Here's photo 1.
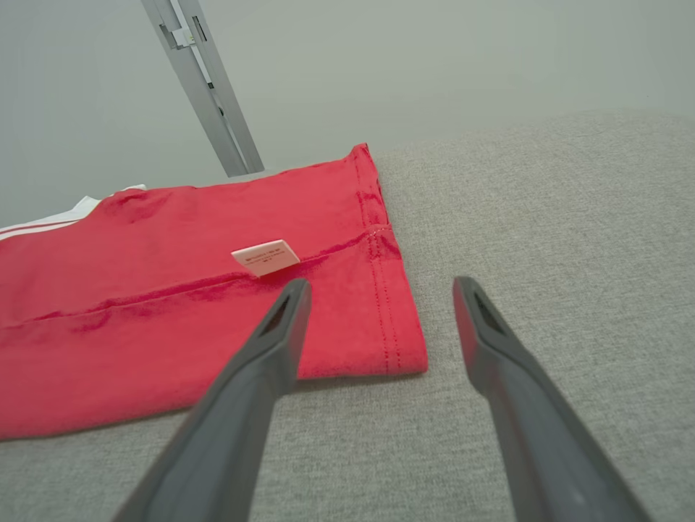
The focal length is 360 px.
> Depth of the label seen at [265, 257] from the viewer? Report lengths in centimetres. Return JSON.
{"answer_cm": 19.6}
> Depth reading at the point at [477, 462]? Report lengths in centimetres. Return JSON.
{"answer_cm": 13.0}
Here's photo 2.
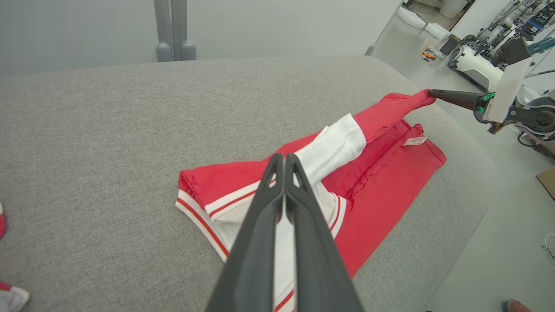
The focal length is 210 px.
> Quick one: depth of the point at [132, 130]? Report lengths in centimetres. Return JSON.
{"answer_cm": 24.2}
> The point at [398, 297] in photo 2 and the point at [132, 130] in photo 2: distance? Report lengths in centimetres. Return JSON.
{"answer_cm": 36.7}
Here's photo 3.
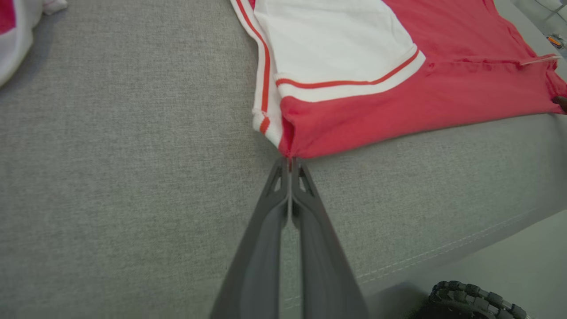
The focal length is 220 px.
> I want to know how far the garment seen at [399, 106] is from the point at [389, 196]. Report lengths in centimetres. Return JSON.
{"answer_cm": 7.5}
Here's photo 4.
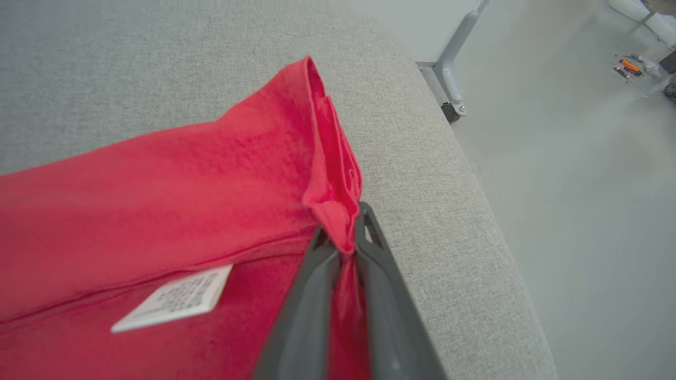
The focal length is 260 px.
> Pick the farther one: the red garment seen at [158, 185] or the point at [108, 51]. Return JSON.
{"answer": "point at [108, 51]"}
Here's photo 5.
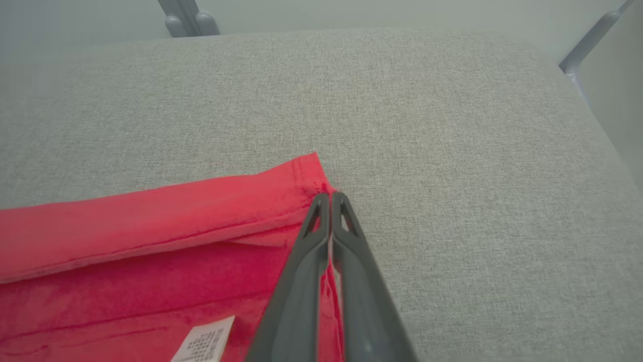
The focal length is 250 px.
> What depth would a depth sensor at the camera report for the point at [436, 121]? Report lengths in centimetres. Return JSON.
{"answer_cm": 22.2}
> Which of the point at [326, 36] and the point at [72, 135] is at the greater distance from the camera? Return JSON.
{"answer": "point at [326, 36]"}
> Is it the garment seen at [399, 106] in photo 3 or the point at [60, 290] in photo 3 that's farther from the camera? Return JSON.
{"answer": "garment seen at [399, 106] in photo 3"}
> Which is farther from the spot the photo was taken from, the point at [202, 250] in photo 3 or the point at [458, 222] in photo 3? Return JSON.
{"answer": "point at [458, 222] in photo 3"}
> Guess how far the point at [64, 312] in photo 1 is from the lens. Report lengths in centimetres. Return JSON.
{"answer_cm": 23.5}
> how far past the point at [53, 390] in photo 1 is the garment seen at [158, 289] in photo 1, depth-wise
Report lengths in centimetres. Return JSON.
{"answer_cm": 3.6}
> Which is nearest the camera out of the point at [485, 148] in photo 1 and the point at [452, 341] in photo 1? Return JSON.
{"answer": "point at [452, 341] in photo 1"}
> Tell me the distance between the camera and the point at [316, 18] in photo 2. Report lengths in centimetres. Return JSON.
{"answer_cm": 78.5}
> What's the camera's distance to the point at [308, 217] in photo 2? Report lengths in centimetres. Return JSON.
{"answer_cm": 7.2}
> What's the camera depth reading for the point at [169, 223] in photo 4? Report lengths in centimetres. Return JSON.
{"answer_cm": 12.7}
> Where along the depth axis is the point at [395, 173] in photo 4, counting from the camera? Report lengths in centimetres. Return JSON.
{"answer_cm": 20.5}
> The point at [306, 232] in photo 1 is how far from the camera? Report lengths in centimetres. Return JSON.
{"answer_cm": 25.4}
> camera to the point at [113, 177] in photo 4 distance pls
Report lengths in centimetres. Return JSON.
{"answer_cm": 13.5}
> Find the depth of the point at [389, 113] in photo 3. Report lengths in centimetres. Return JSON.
{"answer_cm": 17.1}
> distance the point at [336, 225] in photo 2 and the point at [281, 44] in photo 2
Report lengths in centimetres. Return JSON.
{"answer_cm": 74.0}
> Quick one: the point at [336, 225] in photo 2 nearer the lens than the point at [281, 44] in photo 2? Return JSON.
{"answer": true}
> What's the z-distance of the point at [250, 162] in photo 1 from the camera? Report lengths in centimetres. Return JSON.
{"answer_cm": 70.3}
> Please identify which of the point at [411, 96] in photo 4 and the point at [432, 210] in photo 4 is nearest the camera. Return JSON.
{"answer": "point at [432, 210] in photo 4"}
